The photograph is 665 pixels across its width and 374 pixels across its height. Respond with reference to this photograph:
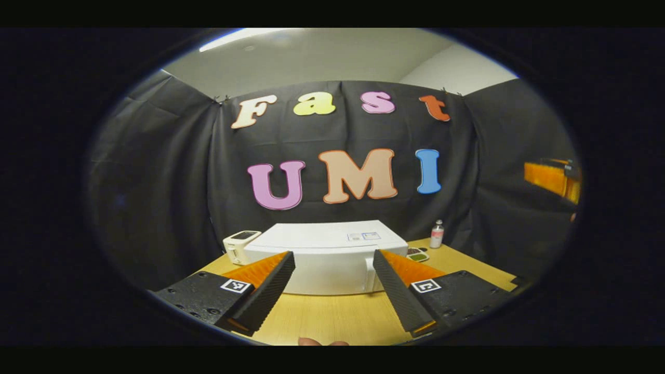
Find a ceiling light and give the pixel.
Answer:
[236, 37]

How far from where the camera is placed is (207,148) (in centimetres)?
69.6

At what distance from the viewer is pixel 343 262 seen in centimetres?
31.4

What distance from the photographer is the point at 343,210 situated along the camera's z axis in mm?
695

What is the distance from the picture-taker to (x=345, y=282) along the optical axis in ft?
1.06

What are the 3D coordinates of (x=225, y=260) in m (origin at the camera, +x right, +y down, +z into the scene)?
(-0.425, 0.313, 0.502)

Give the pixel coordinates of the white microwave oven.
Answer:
(324, 254)

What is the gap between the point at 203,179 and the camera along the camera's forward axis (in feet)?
2.33

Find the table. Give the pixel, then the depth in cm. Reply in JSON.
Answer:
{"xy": [333, 316], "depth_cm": 24.7}

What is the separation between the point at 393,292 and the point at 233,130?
90.1 centimetres

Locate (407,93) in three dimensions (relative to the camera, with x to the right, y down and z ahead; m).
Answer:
(0.387, -0.576, 0.654)

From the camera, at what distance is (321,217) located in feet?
2.30

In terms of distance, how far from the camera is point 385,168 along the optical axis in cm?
67.5

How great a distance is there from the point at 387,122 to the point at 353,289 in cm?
72.7

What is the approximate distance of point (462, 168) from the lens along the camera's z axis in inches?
24.83

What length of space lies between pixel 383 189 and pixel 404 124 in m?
0.36

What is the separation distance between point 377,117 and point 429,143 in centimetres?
28.9
